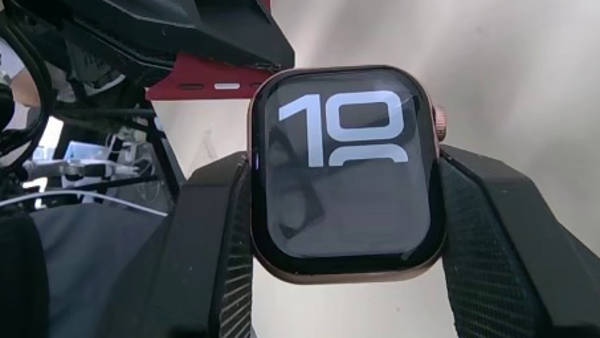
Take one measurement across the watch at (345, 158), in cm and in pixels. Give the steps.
True size ≈ 4.0 cm
Opposite edges: (343, 68), (350, 282)
Size in pixels = √((350 − 343)² + (282 − 68)²) = 214 px
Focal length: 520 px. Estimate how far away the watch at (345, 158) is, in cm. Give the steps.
Distance = focal length × true size / size in pixels = 520 × 4.0 / 214 = 9.7 cm
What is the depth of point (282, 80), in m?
0.101
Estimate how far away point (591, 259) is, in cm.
6.3
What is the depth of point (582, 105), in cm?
11.4
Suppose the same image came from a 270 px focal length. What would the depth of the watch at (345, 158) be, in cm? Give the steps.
Distance = focal length × true size / size in pixels = 270 × 4.0 / 214 = 5.0 cm
